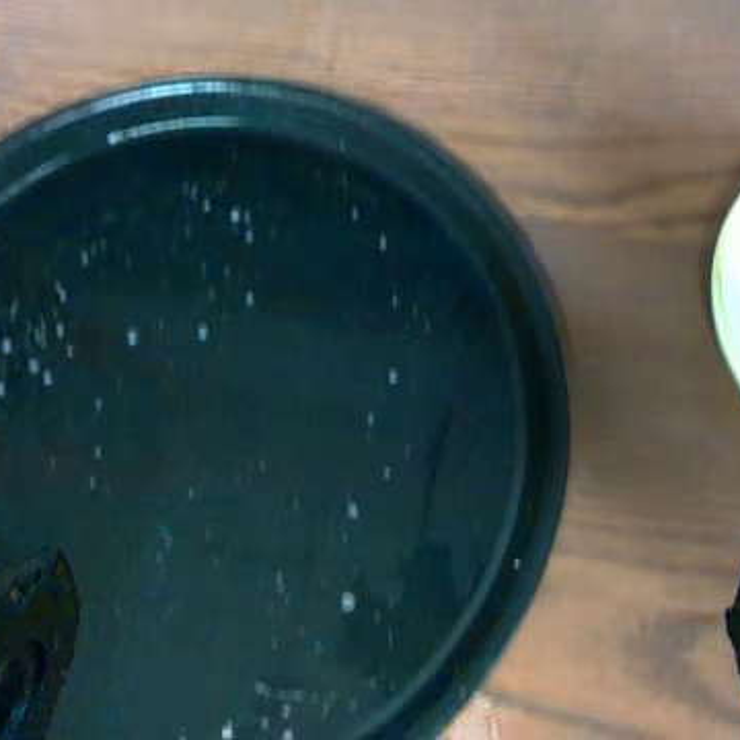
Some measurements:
> Gripper pointing at the tray at (x=543, y=420) with under 5.1 centimeters of offset from its axis?
a) Yes
b) No
b
> What's the z-distance of the tray at (x=543, y=420) from the camera?
a) 30 centimeters
b) 20 centimeters
c) 47 centimeters
d) 13 centimeters
a
